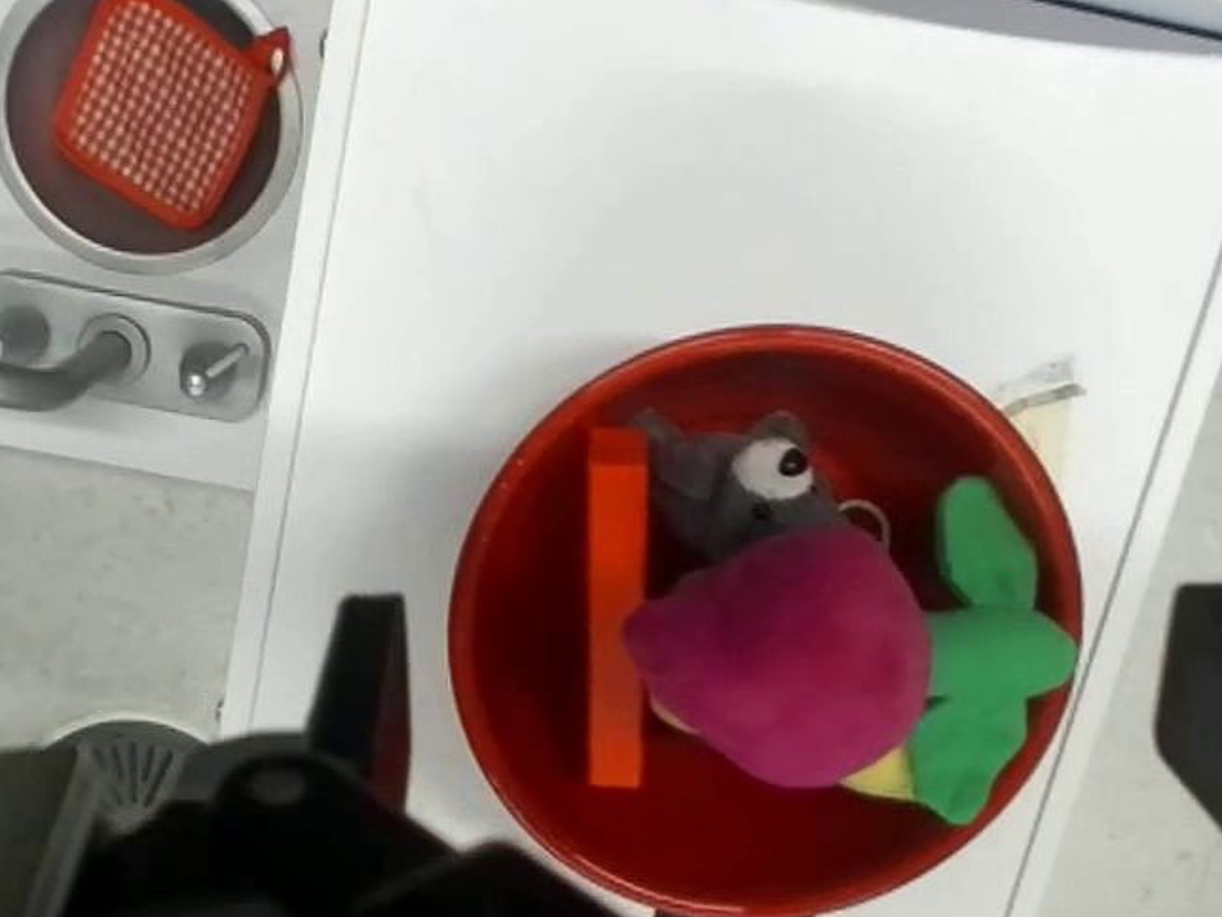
Carrying the red bowl near (733, 849) to the red checked potholder means a horizontal move to the left in the frame.
toward the red checked potholder, the camera-relative depth direction for the red bowl near (733, 849): farther
If the grey toy were picked up and set down at the red checked potholder, it would have traveled across the image to the left.
Left/right direction to push the orange bar to the red checked potholder: left.
